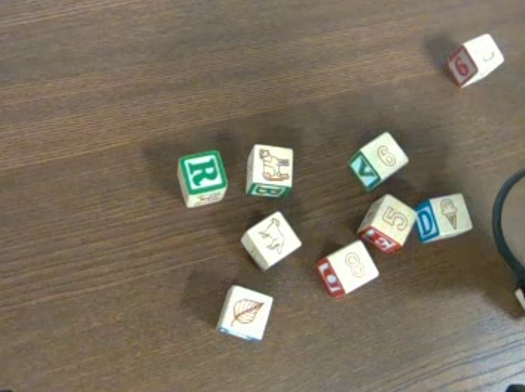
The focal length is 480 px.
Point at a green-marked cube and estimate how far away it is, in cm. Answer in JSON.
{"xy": [201, 175], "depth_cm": 34.8}
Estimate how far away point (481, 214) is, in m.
0.42
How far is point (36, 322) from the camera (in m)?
0.33
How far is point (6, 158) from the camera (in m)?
0.35
